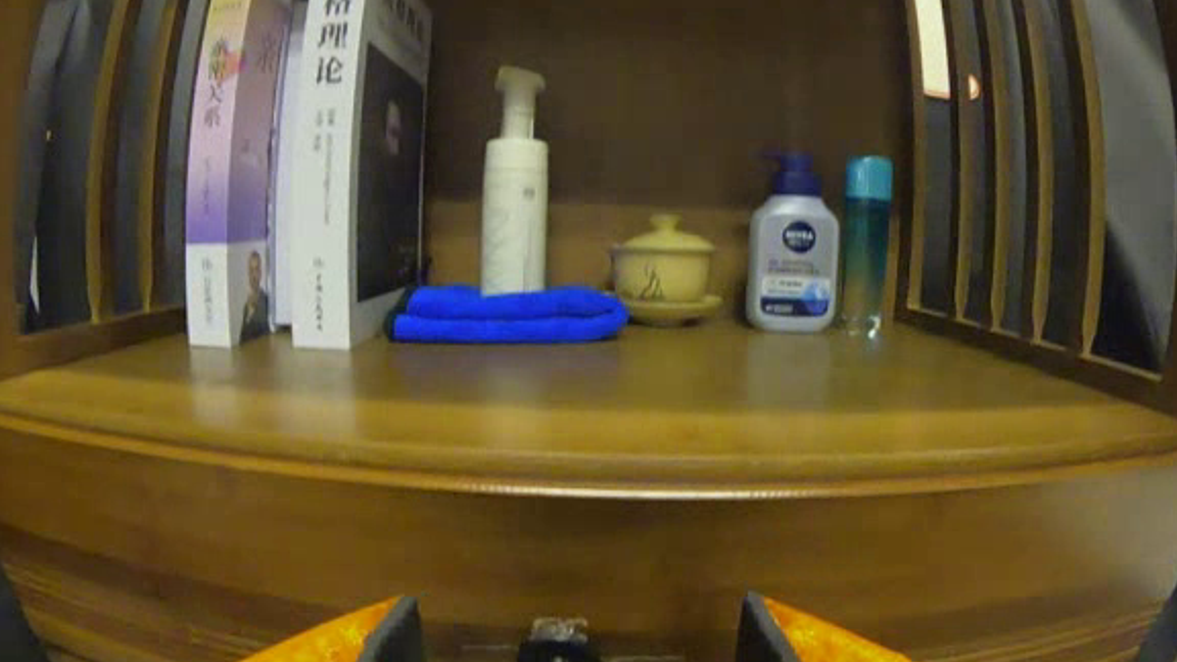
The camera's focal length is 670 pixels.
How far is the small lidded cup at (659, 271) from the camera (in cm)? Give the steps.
Physical size ≈ 6.5 cm
Edge pixels: (612, 277), (712, 266)
Size in pixels = √((712 − 612)² + (277 − 266)²) = 101 px
Distance from the camera = focal length × physical size ÷ size in pixels = 670 × 6.5 ÷ 101 = 43.1 cm
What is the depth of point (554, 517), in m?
0.186
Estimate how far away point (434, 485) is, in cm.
18.5
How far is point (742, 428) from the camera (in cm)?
22.5
